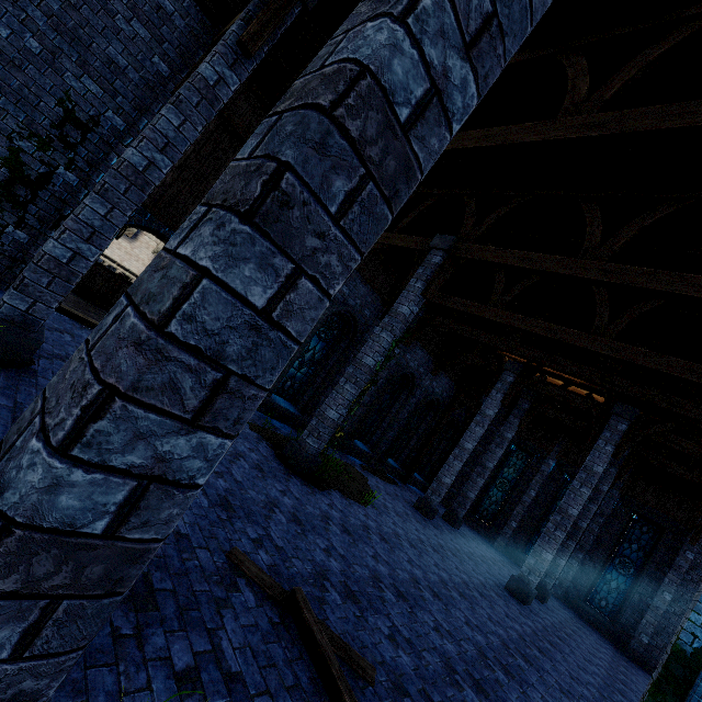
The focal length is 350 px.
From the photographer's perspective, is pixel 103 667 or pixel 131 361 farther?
pixel 103 667

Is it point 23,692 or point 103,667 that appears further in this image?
point 103,667

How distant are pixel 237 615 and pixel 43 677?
260 centimetres

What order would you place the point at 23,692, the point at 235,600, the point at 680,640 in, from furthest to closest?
the point at 680,640
the point at 235,600
the point at 23,692

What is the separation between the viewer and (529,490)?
19016 millimetres

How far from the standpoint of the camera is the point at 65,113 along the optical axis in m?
6.74

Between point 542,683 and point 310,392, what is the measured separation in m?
9.33

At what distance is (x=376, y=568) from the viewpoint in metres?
6.21

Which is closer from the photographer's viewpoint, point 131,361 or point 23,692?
point 131,361

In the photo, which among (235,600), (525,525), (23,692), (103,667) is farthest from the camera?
(525,525)

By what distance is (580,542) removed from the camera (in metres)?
16.8

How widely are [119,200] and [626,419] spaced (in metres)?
14.8

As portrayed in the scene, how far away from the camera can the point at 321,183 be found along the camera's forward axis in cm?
108

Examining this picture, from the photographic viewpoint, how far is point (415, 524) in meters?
11.4

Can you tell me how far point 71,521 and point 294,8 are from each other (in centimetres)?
706

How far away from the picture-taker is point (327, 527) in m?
6.50

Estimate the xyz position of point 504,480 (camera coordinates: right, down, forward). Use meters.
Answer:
(8.89, 7.55, 20.39)

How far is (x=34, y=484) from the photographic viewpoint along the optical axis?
896 mm

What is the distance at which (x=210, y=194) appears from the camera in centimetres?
121

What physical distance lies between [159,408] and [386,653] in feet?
15.5

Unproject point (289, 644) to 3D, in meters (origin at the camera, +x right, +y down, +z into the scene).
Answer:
(-0.58, 2.76, 3.30)

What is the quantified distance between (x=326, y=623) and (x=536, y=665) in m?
5.85

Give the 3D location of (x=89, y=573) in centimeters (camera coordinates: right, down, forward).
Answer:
(-77, 65, 103)
